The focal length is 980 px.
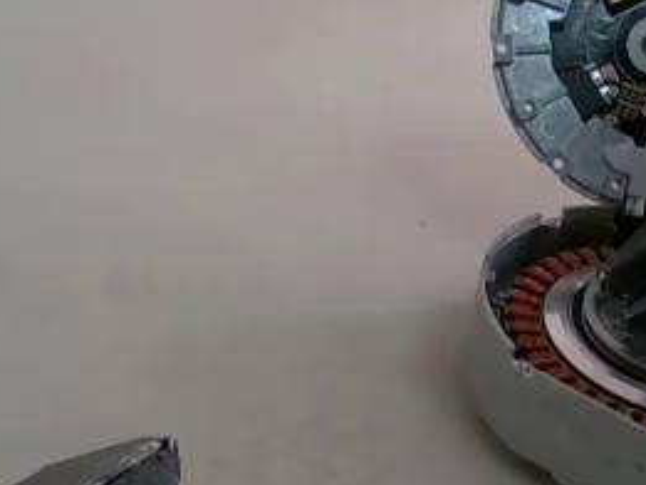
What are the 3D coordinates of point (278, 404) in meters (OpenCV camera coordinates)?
(-0.011, 0.039, 0.230)

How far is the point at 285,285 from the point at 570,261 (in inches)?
3.05

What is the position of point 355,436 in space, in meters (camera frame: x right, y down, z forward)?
(0.007, 0.045, 0.224)

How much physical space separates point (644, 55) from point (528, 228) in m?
0.05

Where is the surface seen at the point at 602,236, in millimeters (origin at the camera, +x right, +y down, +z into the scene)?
(68, -1, 237)

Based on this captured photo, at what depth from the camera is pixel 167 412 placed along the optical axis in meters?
0.22

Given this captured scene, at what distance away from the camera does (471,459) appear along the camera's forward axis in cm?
22.2

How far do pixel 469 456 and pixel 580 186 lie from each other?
0.229ft

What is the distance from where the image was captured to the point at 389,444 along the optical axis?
223 mm

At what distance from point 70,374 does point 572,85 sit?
135 millimetres

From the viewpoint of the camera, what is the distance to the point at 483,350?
218mm

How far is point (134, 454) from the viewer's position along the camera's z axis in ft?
0.31

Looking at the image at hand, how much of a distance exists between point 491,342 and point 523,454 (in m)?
0.03

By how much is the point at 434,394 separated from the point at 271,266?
6.2 centimetres

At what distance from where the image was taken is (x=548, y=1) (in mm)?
229

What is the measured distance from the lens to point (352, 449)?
0.22 m

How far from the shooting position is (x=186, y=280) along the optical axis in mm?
262

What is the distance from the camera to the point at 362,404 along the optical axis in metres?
0.23
